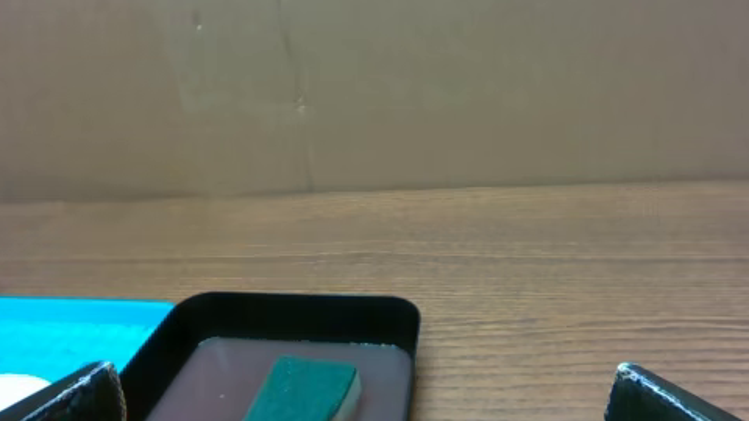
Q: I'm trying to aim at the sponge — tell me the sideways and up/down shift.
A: Left: 4cm, down: 16cm.
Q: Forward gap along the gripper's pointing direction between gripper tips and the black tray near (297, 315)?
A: Roughly 24cm.
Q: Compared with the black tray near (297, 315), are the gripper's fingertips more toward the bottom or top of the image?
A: Bottom.
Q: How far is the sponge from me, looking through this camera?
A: Roughly 29cm.
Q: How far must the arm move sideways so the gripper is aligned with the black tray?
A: Left: 5cm.
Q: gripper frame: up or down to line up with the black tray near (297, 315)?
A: Down.
